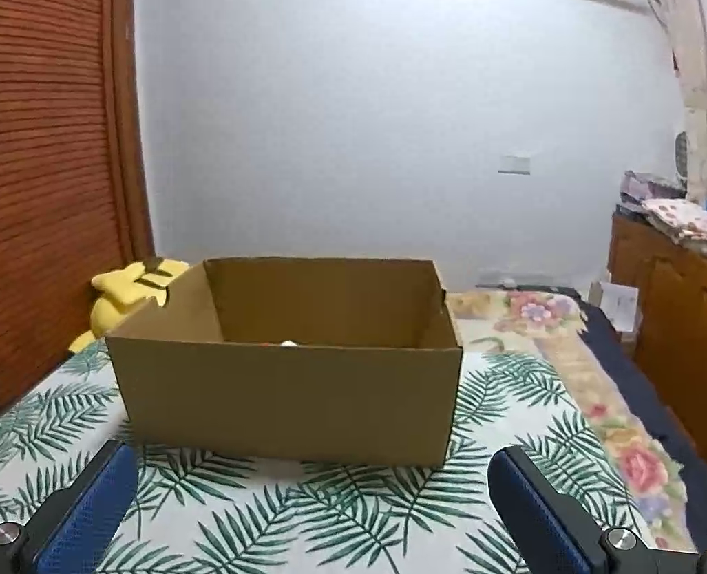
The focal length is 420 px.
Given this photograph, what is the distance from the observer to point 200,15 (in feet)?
5.995

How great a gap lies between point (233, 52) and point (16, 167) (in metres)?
1.494

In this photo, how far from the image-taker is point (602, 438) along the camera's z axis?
2.400 feet

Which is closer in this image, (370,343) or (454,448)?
(454,448)

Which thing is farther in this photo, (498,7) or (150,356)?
(498,7)

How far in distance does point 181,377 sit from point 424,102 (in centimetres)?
193.2

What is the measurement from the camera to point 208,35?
6.133ft

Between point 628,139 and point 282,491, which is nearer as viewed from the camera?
point 282,491

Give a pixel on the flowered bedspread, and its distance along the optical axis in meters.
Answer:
[551,314], 1.293 meters

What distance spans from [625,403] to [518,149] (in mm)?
1480

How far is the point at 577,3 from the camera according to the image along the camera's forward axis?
5.314ft

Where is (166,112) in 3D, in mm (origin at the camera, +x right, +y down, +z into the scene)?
(-1001, -985, 2034)

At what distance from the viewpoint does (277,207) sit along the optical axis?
2175 millimetres

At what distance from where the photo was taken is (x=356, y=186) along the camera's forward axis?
6.894ft

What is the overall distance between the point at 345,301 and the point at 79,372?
0.385 meters

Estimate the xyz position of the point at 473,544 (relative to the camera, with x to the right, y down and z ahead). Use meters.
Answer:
(0.096, 0.190, 0.269)

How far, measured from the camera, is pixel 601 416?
0.799 m

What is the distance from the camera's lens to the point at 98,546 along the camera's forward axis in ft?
0.235
